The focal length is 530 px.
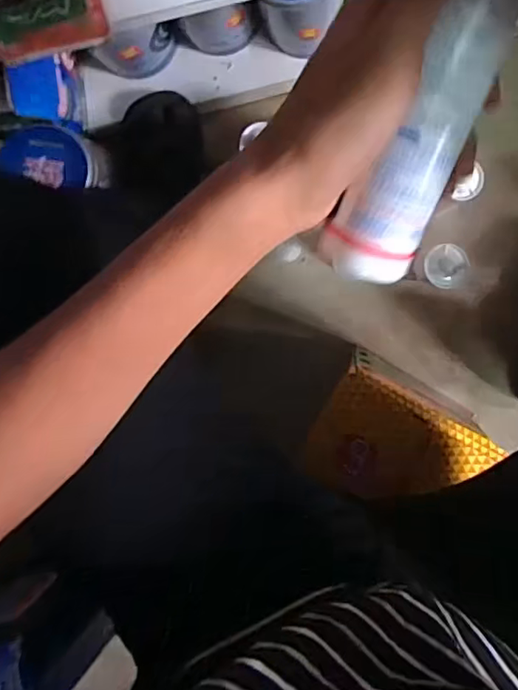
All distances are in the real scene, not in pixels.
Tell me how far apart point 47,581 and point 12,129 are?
48.2 centimetres

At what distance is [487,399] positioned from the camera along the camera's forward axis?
75.7cm

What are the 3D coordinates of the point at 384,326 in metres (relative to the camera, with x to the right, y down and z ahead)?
(0.190, -0.037, 0.769)

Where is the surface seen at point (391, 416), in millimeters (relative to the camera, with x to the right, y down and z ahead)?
(149, 66, 588)

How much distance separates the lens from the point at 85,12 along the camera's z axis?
39.3 centimetres

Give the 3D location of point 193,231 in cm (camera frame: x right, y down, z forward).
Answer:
(-2.5, -5.1, 22.4)

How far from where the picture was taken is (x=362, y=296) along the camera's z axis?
76.3cm

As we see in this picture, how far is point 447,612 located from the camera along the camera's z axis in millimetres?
394

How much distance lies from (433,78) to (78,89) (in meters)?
0.640

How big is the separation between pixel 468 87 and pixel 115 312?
181 mm

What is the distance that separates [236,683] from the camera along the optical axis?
0.986ft

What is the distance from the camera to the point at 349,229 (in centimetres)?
24.1

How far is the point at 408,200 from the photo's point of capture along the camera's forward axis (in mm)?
226

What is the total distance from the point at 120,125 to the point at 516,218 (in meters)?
0.565

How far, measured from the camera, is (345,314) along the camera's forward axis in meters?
0.770

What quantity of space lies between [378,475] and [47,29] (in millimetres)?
515

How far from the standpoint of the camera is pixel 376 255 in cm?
24.5
